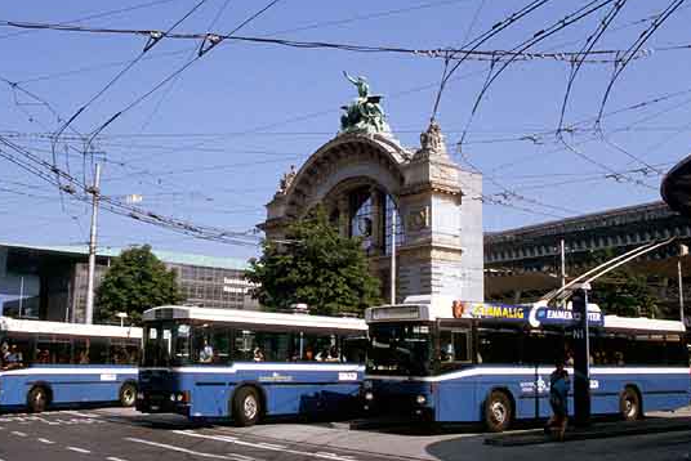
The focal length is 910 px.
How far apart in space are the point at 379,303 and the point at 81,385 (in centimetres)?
2332

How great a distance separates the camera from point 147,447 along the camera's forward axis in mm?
17035

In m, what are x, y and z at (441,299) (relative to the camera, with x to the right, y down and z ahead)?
(2.16, 1.55, 20.54)

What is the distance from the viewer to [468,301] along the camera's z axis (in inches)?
822

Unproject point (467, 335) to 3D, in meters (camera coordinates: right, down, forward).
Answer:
(2.75, 2.37, 20.58)

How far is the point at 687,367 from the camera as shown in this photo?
2525cm

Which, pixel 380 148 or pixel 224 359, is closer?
pixel 224 359

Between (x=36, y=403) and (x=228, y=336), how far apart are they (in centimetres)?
766

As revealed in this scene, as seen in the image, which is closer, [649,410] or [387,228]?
[649,410]

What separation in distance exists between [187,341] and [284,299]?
24879mm

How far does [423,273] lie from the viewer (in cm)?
5763

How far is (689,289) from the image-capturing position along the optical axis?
7150cm

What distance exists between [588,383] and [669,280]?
191ft

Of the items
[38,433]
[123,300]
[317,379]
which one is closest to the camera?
[38,433]

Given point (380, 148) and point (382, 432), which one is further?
point (380, 148)

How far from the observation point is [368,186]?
65682 mm

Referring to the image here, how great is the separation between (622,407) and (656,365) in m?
1.89

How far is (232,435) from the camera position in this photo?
20108mm

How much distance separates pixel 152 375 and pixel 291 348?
3.61 metres

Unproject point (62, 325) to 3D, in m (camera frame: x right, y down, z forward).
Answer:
(-8.39, 2.81, 26.85)

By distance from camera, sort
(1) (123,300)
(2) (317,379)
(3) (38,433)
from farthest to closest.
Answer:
(1) (123,300), (2) (317,379), (3) (38,433)

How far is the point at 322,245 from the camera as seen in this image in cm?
4553

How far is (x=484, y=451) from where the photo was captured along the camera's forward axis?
55.6ft
